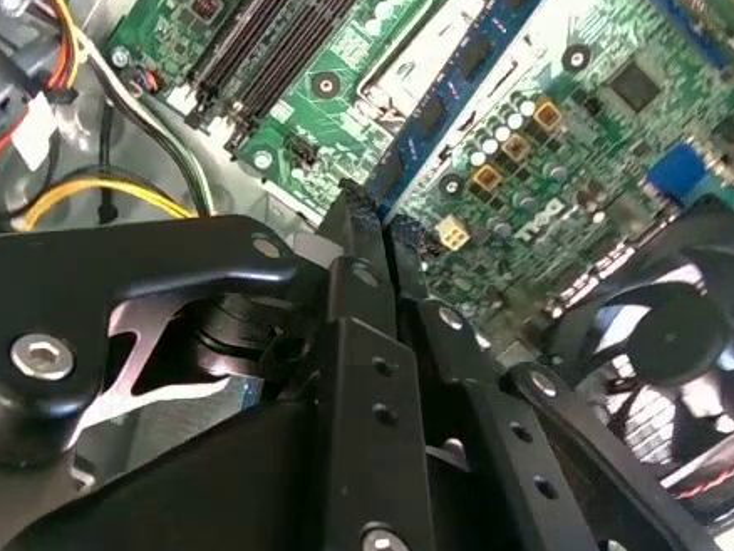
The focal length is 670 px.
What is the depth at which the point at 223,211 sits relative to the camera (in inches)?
12.54

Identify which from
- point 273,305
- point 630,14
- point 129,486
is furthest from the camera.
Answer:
point 630,14

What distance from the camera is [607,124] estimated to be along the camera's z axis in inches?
11.94

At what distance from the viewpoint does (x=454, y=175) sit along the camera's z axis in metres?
0.31

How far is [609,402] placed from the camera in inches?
10.25

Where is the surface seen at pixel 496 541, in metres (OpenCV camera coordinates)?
(0.015, 0.031, 0.079)

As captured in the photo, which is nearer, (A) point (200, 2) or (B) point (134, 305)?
(B) point (134, 305)

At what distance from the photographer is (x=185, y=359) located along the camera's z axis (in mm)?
108

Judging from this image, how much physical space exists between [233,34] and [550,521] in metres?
0.23

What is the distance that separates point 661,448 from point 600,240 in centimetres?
12.7

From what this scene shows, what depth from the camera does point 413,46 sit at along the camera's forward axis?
0.891ft

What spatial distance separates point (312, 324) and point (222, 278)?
0.064 feet

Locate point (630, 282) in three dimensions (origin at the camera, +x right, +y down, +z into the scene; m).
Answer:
(0.109, 0.003, 0.284)

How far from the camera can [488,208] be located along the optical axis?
319mm

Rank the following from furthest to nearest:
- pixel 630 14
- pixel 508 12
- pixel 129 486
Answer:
pixel 630 14 → pixel 508 12 → pixel 129 486

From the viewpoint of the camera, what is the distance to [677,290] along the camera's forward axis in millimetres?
262

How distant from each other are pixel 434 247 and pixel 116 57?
0.17 m

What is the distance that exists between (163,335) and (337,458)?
4.7 cm

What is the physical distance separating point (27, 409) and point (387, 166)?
0.12 m

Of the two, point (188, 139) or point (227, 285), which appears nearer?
point (227, 285)

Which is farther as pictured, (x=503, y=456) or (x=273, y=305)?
(x=273, y=305)

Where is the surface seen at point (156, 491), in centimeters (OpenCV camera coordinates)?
(-2.1, 2.2, 6.5)

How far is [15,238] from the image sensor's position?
84 mm
